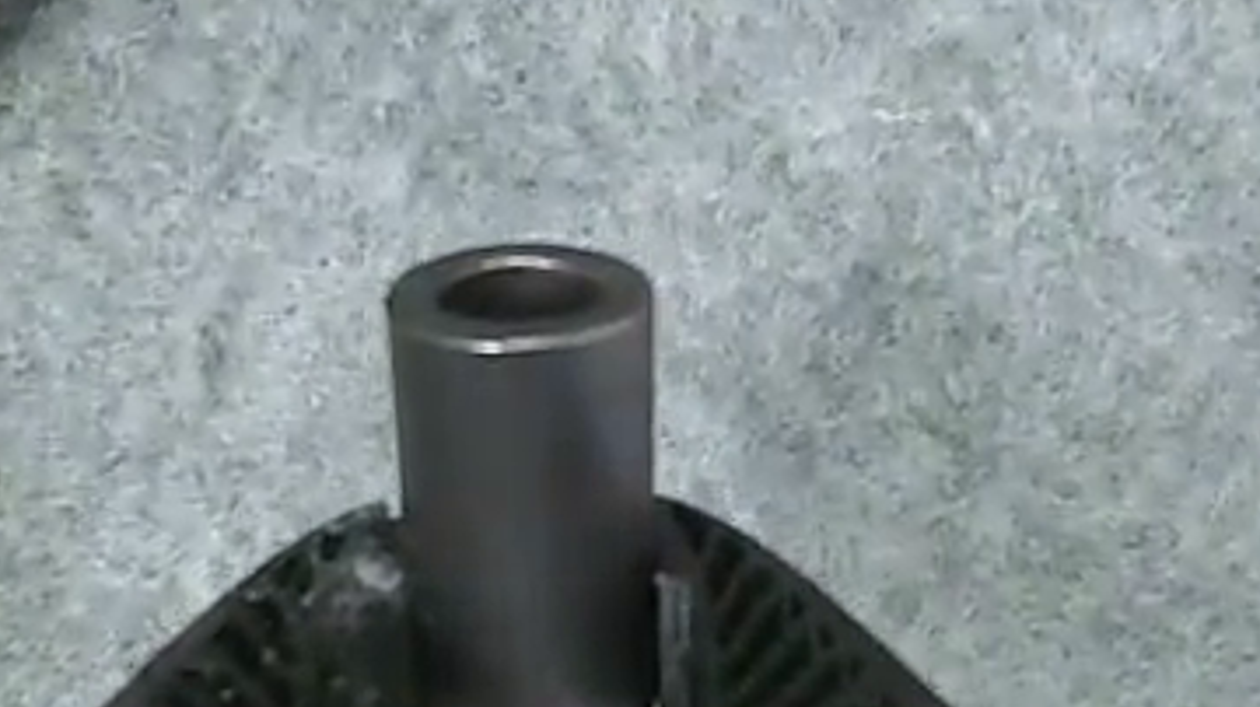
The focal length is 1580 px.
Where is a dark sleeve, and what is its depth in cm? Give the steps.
Location: (526, 512)
Endpoints: (401, 514), (660, 504)
Size in the image = √((660 − 401)² + (514 − 504)²) = 259 px
Physical size ≈ 1.9 cm
Depth = focal length × physical size / size in the image = 1580 × 1.9 / 259 = 11.6 cm
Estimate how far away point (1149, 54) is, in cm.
21.3
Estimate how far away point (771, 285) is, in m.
0.206
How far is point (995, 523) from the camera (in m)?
0.220
